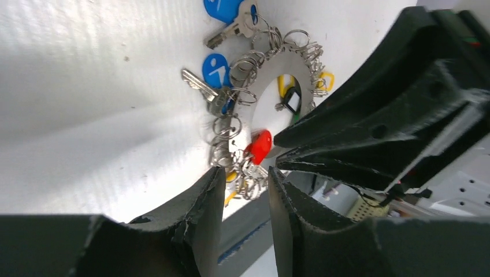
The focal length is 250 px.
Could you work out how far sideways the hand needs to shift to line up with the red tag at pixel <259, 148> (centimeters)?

1.2 cm right

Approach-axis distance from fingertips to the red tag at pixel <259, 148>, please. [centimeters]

6.9 cm

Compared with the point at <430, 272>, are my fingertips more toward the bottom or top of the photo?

top

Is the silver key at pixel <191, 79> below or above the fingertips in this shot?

above

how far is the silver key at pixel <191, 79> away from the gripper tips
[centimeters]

7.3 cm

